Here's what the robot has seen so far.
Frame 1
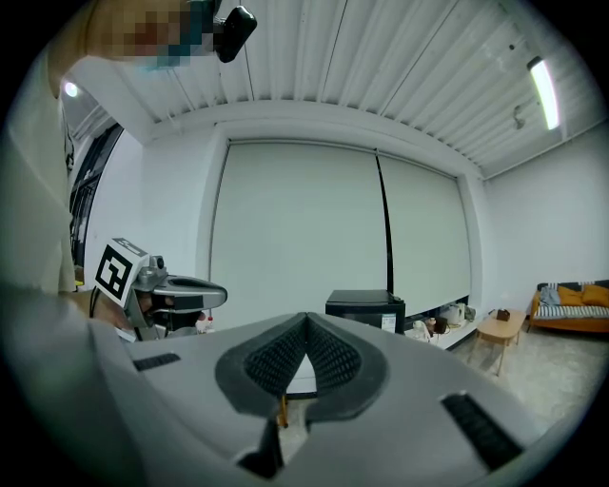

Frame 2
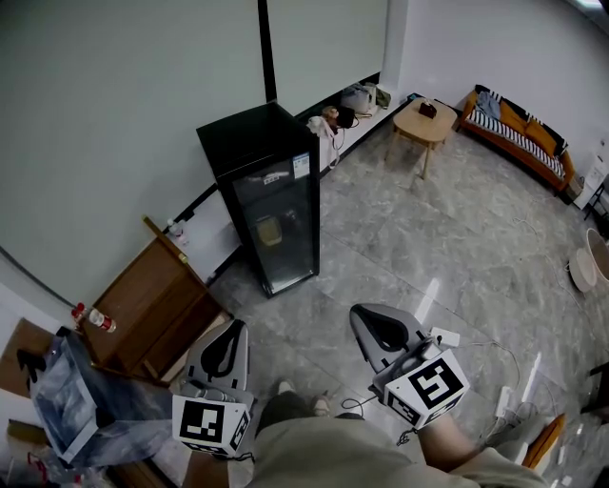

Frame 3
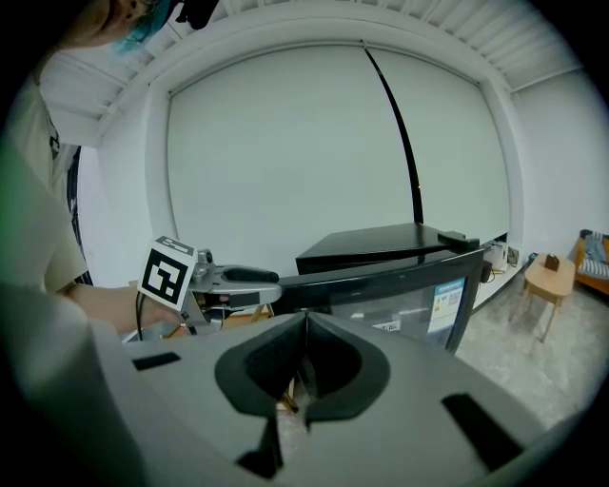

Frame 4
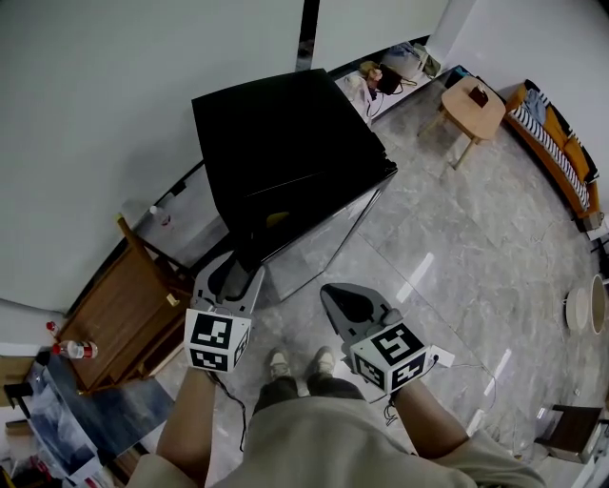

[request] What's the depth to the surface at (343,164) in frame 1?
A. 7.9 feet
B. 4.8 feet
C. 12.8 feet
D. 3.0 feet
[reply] B
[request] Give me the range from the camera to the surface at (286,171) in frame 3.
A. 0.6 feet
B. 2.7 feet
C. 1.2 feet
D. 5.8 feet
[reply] B
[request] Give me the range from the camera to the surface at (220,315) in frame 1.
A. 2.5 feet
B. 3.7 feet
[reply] B
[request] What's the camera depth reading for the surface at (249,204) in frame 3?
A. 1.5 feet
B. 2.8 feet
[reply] B
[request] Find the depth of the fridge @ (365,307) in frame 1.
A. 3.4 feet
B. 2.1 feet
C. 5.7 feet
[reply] B
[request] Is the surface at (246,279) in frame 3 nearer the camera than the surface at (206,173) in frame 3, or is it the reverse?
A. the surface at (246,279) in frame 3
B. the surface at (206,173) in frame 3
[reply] A
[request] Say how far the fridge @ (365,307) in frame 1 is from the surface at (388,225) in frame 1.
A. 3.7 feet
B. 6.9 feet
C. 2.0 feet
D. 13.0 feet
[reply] A
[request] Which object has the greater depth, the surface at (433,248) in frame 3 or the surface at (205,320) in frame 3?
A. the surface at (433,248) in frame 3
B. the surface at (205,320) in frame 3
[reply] A
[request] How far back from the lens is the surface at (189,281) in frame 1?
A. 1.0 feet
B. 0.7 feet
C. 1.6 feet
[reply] B
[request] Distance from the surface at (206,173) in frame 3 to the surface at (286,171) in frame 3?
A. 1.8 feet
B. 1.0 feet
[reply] A
